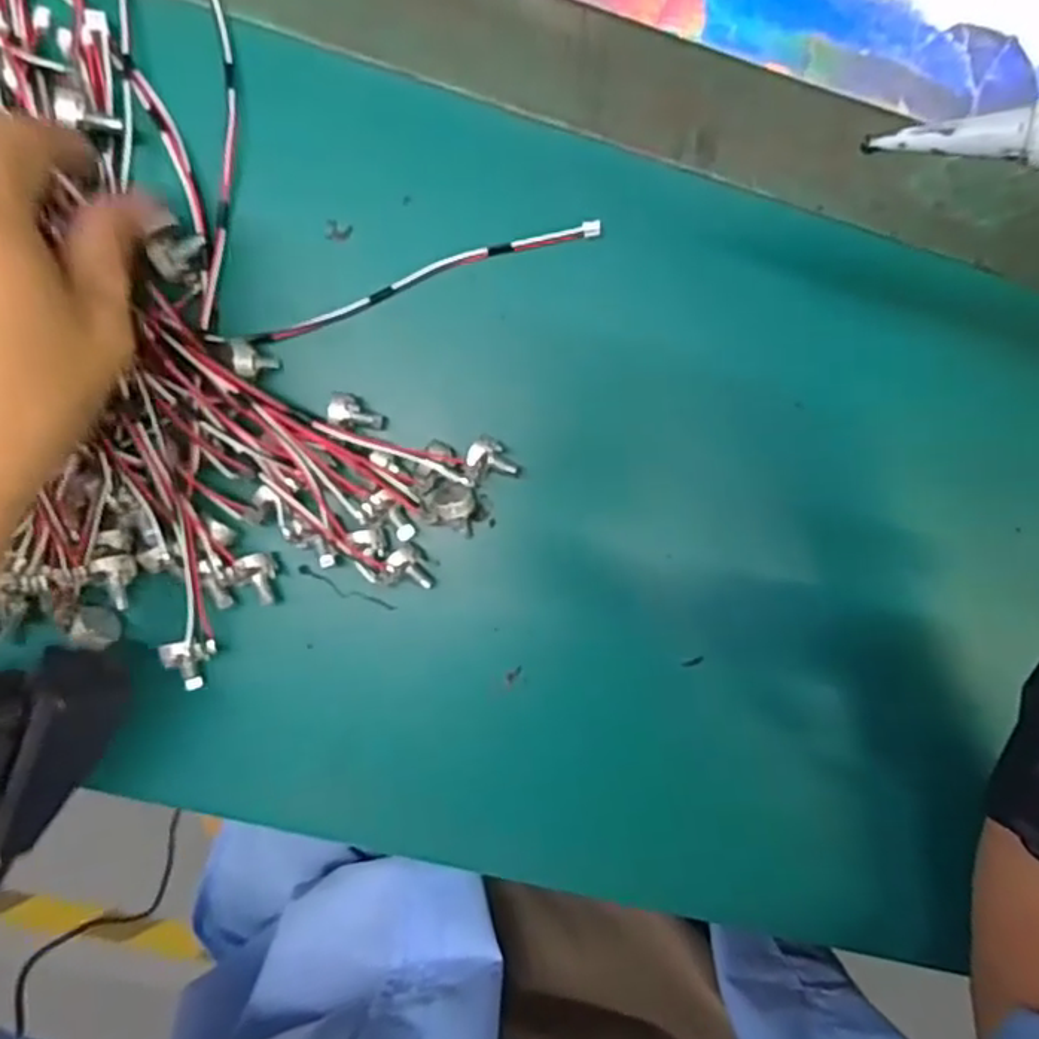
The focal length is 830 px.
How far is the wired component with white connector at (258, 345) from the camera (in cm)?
32.9
